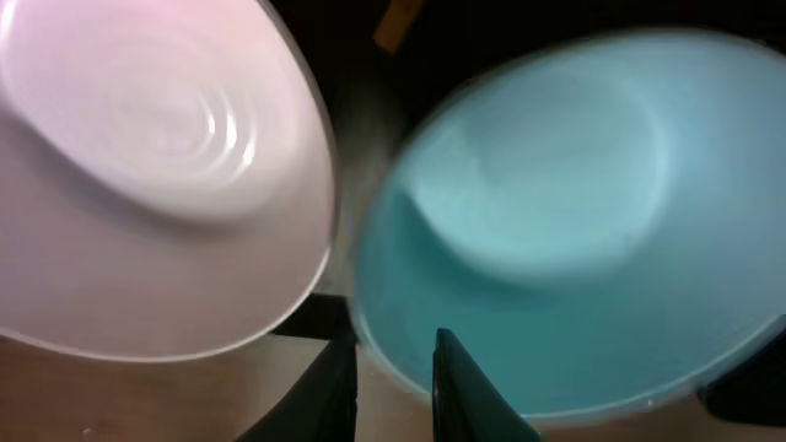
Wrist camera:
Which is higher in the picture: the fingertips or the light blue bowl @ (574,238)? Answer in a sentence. In the picture, the light blue bowl @ (574,238) appears higher than the fingertips.
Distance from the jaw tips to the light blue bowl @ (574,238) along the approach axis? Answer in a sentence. Moving straight along its axis, the tool tip reaches the level of the light blue bowl after 54 mm.
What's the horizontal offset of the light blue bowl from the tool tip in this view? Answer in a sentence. The left/right gap between the gripper fingers and the light blue bowl measures 65 mm to the right.
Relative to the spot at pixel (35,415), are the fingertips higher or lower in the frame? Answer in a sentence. The fingertips are higher in the frame.
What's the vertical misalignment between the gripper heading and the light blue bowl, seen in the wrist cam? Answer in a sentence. Seen from the wrist camera, the light blue bowl sits off the gripper axis vertically, at 6 mm up.
